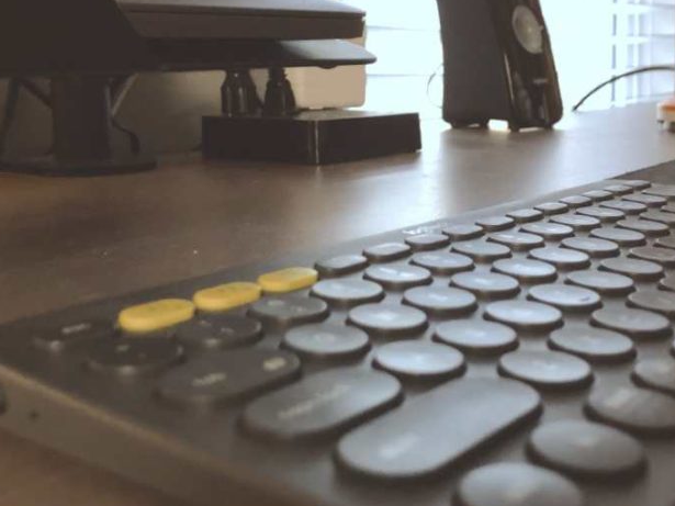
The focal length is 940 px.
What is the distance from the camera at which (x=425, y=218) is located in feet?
1.58

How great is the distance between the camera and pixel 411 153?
790 millimetres

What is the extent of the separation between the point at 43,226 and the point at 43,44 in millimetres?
91

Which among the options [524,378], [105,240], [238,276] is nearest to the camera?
[524,378]

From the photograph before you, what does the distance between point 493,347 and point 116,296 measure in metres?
0.11

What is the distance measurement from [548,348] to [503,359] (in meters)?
0.02

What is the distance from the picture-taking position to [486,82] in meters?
1.02

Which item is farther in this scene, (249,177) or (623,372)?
(249,177)

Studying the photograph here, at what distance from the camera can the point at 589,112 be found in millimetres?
1352

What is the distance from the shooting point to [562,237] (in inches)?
14.2

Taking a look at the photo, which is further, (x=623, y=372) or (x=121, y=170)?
(x=121, y=170)

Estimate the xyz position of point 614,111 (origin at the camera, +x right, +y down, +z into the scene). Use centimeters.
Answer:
(41, -21, 135)

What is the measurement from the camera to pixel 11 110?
30.2 inches

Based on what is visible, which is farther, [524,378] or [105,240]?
[105,240]

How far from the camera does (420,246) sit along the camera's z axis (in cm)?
33

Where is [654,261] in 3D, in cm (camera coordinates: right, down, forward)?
(11, 0, 32)

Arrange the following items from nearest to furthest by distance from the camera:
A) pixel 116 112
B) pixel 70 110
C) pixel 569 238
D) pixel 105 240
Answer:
pixel 569 238, pixel 105 240, pixel 70 110, pixel 116 112

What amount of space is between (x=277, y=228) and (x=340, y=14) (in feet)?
0.57

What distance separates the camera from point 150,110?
0.88m

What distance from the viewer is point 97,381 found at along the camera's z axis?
0.69 ft

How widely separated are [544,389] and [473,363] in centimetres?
2

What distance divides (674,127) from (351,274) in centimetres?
82

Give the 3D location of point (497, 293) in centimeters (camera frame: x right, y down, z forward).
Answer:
(5, 1, 27)
